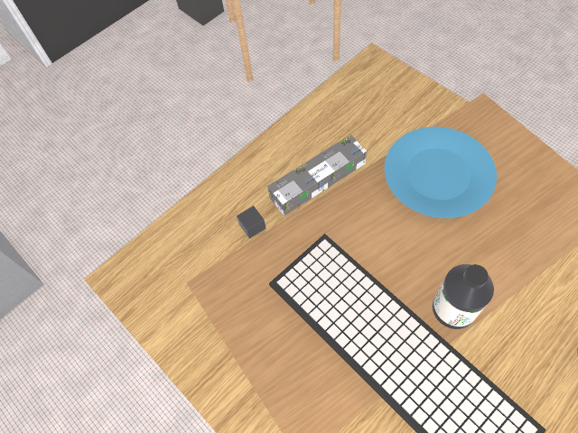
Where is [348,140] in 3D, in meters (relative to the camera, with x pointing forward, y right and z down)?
(0.939, 0.108, -0.140)

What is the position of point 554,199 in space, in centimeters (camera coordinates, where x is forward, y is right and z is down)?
(89.9, 46.7, -2.9)

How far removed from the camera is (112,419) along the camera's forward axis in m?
1.54

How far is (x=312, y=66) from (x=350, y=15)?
1.156ft

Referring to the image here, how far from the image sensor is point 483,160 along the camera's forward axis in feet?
3.06

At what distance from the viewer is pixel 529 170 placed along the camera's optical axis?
931 mm

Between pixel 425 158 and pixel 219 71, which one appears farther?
pixel 219 71

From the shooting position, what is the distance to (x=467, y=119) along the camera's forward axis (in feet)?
3.27

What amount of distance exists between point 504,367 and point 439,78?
5.207 feet

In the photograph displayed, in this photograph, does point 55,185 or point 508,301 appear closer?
point 508,301

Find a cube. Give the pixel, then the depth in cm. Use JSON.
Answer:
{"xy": [251, 222], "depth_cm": 87.8}

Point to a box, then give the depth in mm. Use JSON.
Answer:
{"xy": [317, 174], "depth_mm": 907}

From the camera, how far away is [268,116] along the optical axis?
207.1 cm

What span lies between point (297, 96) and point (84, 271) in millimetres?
1065

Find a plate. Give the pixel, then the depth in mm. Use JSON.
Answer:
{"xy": [440, 172], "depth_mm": 936}

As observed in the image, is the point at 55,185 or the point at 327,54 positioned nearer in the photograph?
the point at 55,185

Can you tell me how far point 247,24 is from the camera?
92.11 inches

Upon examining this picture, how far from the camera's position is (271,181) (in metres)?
0.96

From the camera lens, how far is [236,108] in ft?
6.90

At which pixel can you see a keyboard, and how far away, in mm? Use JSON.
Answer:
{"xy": [395, 347], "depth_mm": 778}

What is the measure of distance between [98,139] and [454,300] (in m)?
1.73
